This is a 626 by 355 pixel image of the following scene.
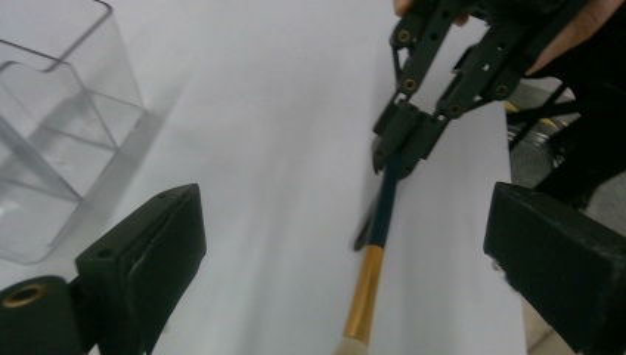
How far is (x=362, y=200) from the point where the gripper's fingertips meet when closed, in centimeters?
14.0

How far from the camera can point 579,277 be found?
65mm

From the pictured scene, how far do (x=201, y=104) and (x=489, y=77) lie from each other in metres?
0.207

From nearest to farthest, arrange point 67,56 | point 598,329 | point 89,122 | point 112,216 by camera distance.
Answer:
point 598,329 → point 67,56 → point 89,122 → point 112,216

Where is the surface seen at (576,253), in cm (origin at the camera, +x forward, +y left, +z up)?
(6.5, -5.4, -1.6)

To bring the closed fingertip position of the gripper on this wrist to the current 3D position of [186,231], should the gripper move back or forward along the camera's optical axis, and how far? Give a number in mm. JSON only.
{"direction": "back", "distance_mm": 31}

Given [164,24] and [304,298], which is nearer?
[304,298]

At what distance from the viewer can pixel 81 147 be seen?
184 mm

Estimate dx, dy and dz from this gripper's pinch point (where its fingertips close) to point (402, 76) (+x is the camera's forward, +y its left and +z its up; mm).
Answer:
(39, -33, 56)

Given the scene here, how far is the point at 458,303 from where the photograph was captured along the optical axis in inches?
8.93

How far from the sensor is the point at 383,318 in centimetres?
21.1

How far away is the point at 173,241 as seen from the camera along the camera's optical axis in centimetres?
7.6

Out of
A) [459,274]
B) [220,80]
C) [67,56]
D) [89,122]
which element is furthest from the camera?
[220,80]

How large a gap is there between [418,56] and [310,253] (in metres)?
0.140

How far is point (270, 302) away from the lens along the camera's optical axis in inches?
7.87

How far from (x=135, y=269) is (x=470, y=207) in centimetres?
26.9

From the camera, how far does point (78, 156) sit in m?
0.184

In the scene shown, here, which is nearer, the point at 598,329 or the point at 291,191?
the point at 598,329

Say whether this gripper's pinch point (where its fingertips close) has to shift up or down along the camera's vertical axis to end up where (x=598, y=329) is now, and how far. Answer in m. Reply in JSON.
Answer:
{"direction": "down", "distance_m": 0.021}

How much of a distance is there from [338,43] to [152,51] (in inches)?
7.04

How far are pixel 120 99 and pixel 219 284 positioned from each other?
13.4 cm

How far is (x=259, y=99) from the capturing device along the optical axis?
276mm

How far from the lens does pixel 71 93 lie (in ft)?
0.532

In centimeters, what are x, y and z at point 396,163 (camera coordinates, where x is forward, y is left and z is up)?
(16.1, -4.2, 0.7)

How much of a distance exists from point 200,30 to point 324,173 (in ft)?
0.601

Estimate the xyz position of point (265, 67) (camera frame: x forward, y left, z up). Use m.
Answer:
(0.296, 0.045, 0.102)
